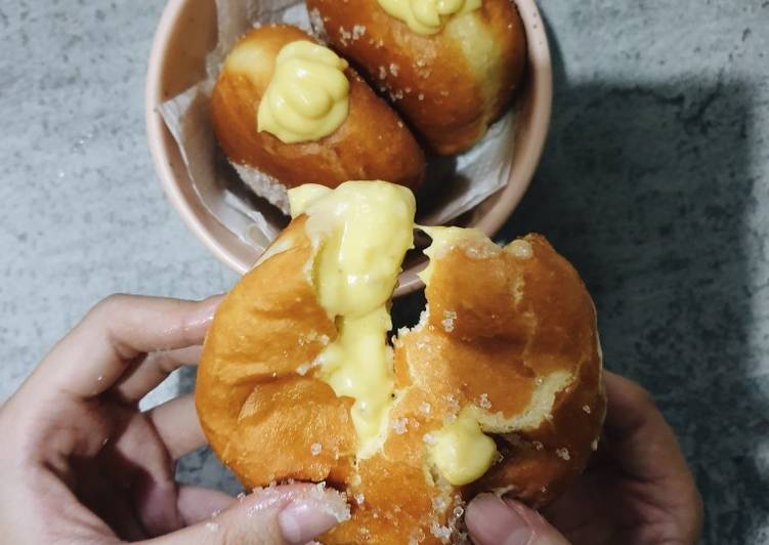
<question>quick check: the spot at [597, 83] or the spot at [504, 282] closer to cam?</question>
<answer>spot at [504, 282]</answer>
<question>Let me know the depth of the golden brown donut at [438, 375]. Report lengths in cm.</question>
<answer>28.3</answer>
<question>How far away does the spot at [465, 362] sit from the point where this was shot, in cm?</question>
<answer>28.4</answer>
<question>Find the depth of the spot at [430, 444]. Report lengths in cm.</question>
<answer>28.2</answer>
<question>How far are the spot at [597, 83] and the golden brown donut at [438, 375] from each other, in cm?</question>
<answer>17.4</answer>
